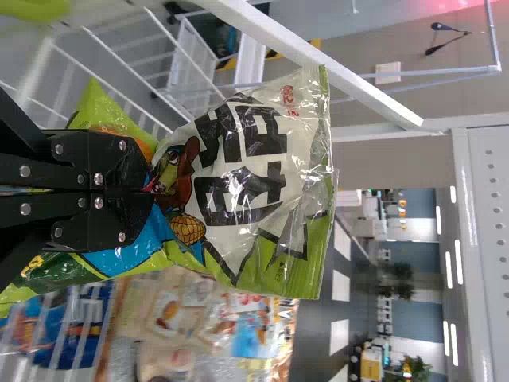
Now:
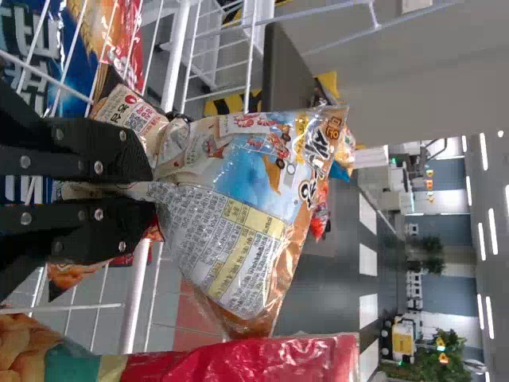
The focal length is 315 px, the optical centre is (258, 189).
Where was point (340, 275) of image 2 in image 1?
[314, 301]
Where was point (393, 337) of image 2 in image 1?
[362, 363]
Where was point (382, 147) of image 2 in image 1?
[355, 191]
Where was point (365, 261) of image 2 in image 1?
[338, 287]
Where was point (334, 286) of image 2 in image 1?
[307, 312]
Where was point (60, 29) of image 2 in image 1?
hidden
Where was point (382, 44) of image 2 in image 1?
[357, 109]
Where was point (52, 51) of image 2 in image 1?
hidden
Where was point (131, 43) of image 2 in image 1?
hidden
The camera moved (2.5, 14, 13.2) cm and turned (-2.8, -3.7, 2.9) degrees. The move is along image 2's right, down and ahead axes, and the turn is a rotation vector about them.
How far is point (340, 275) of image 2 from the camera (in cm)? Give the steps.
In image 1: (314, 301)
Lens distortion: small
With the camera's turn undone = (314, 301) rotated by (2.8, 3.7, -2.9) degrees = (339, 282)
Disparity in y = 282 − 275 = 7 px, too small to triangulate
Estimated depth ≈ 430.8 cm
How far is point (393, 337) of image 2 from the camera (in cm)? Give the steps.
In image 1: (362, 363)
Lens distortion: small
With the camera's turn undone = (362, 363) rotated by (2.8, 3.7, -2.9) degrees = (390, 341)
Disparity in y = 341 − 337 = 4 px, too small to triangulate
Estimated depth ≈ 648.2 cm
